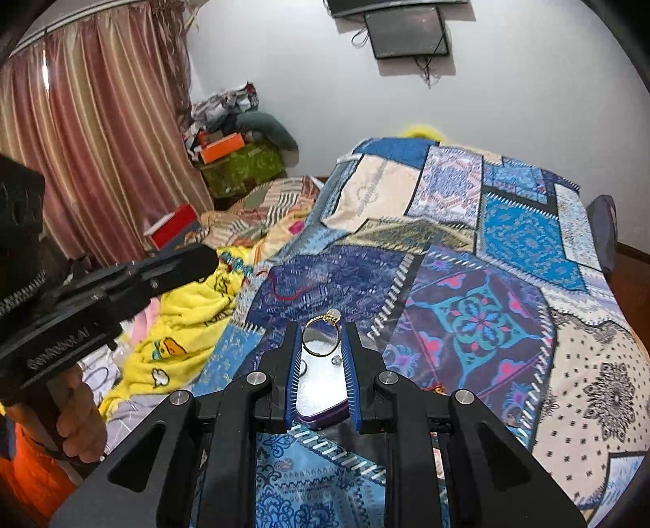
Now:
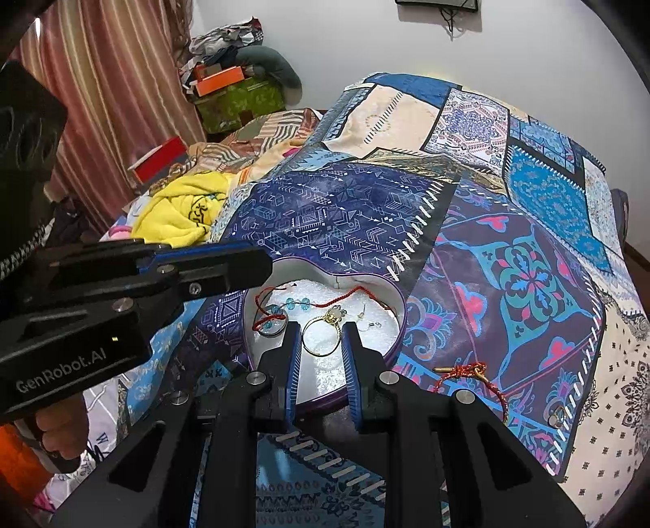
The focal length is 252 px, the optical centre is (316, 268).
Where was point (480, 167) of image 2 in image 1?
[455, 223]
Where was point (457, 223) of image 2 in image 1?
[421, 288]
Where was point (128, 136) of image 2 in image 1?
[139, 198]
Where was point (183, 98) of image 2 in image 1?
[188, 163]
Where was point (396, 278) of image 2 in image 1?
[378, 334]
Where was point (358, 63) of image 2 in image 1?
[348, 121]
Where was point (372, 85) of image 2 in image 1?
[360, 156]
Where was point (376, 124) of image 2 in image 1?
[366, 195]
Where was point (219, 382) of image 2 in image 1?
hidden
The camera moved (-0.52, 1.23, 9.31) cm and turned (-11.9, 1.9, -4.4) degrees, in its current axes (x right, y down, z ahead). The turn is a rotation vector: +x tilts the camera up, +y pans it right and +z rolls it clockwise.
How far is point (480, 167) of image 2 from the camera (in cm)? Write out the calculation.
In image 1: (455, 223)
Lens distortion: too large to triangulate
Depth ~ 34.2 cm
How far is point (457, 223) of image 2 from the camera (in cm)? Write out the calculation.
In image 1: (421, 288)
Lens distortion: too large to triangulate
Depth ~ 18.9 cm
